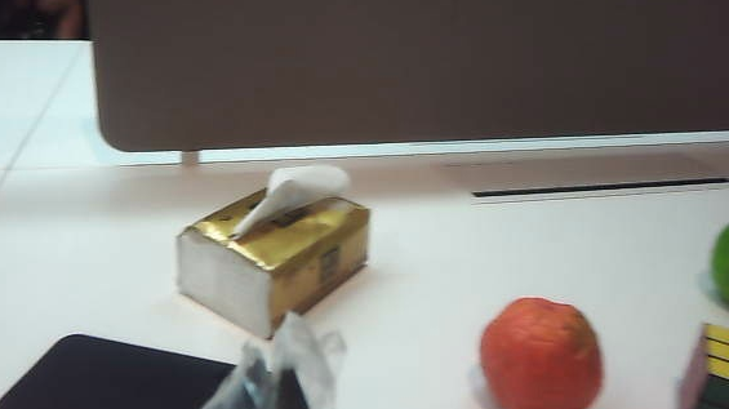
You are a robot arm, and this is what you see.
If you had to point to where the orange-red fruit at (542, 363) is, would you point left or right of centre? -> right
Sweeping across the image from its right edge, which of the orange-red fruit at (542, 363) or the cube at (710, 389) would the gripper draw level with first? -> the cube
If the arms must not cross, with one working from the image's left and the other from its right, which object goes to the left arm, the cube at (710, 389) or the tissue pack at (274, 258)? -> the tissue pack
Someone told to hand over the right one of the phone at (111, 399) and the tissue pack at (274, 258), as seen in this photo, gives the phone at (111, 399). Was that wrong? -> yes
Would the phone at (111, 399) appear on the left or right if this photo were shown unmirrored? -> left
